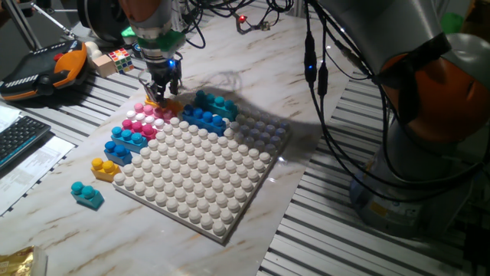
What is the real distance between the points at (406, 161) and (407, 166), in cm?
1.0
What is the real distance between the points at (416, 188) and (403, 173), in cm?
3.4
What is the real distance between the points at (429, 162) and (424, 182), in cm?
3.7
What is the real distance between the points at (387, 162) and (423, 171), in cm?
6.3
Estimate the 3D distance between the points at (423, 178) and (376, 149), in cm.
11.1
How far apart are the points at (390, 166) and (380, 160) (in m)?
0.03
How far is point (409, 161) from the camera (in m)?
0.65
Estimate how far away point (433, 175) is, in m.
0.63
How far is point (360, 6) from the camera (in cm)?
48.8
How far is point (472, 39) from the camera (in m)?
0.54
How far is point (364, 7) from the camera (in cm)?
48.7
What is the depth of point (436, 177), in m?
0.63
